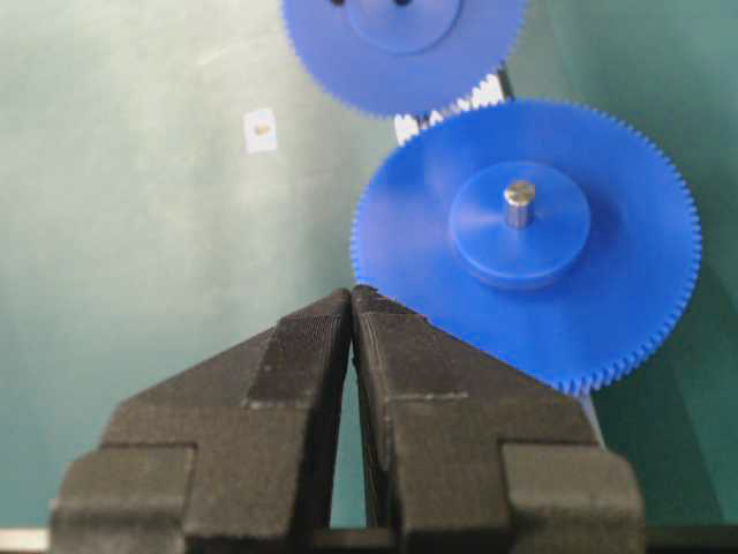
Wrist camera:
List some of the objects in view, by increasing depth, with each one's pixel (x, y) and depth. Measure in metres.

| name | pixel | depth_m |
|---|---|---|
| metal shaft | [519, 195] | 0.300 |
| blue plastic gear | [605, 268] | 0.310 |

